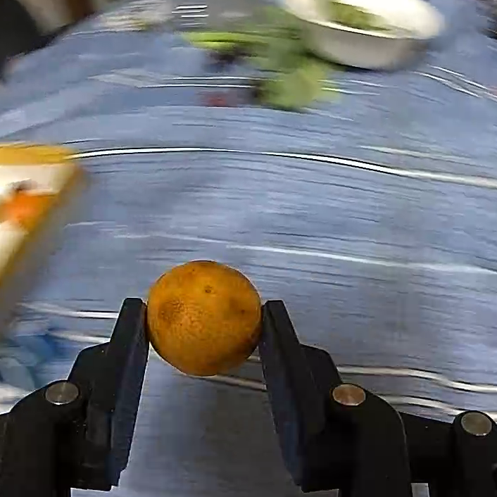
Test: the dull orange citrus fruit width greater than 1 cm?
Yes
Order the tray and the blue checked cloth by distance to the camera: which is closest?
The blue checked cloth
